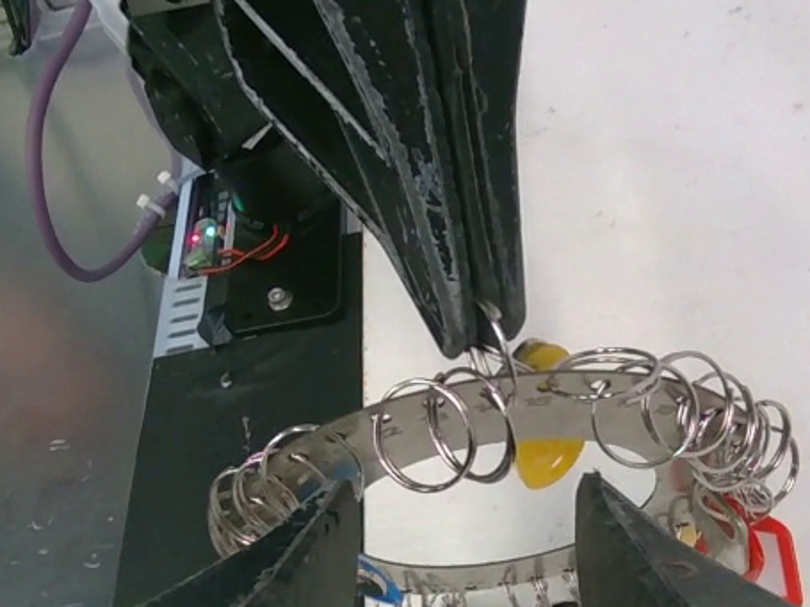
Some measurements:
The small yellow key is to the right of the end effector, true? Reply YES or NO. YES
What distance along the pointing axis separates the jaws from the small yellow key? ~0.016 m
